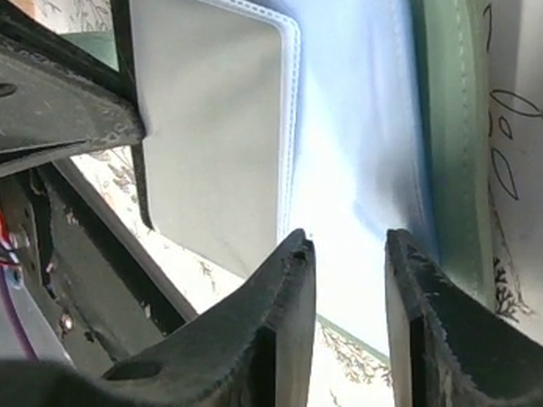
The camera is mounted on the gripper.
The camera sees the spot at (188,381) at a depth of 0.07 m.
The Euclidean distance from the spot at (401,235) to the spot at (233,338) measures 0.06 m.
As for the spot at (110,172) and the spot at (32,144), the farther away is the spot at (110,172).
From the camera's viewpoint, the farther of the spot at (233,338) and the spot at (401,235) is the spot at (401,235).
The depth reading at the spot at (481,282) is 0.14 m.
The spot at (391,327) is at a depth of 0.15 m.
